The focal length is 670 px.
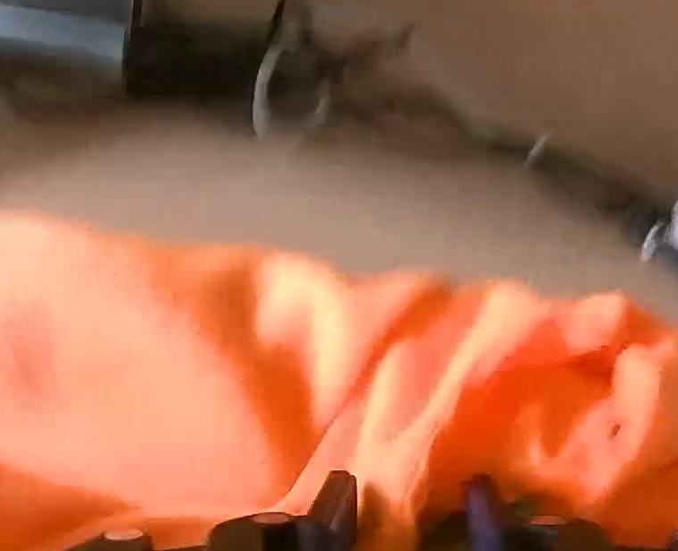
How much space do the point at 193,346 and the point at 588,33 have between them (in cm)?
32.8

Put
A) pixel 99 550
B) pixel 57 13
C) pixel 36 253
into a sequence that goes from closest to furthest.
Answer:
pixel 99 550
pixel 36 253
pixel 57 13

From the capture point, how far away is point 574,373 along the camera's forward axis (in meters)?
0.157

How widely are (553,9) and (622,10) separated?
0.043m

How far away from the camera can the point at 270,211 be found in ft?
1.183

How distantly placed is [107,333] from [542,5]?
33.4 centimetres

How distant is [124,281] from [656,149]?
1.148 feet

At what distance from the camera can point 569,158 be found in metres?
0.417

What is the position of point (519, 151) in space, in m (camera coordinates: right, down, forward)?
(0.117, -0.083, 0.426)

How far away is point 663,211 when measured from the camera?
1.264 feet

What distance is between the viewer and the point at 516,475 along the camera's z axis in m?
0.138

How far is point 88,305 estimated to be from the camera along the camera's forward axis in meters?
0.184

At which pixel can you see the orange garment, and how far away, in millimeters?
[186,372], 171 millimeters

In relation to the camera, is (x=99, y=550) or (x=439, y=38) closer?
(x=99, y=550)

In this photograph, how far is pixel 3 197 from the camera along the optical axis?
35.5 centimetres

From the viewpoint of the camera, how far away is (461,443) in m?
0.143

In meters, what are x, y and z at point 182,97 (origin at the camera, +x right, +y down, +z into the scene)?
(-0.112, -0.126, 0.455)

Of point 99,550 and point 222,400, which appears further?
point 222,400
